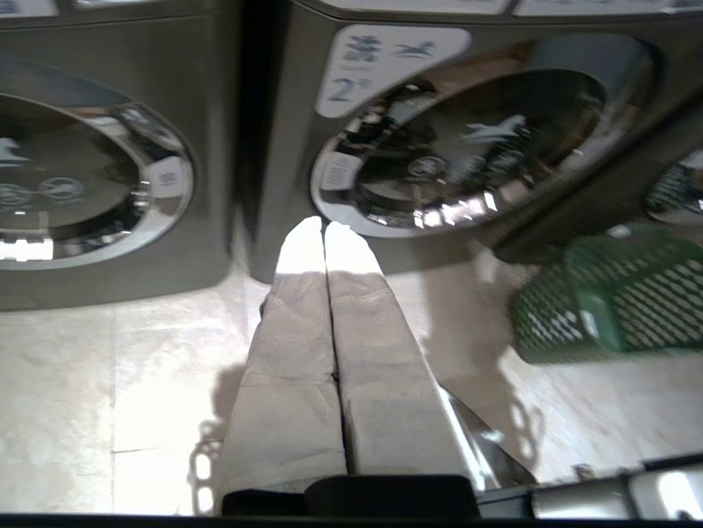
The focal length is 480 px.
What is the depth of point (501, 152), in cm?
80.8
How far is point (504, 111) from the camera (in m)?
0.706
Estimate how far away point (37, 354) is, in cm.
113.8
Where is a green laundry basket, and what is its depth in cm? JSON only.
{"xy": [622, 292], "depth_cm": 122.4}
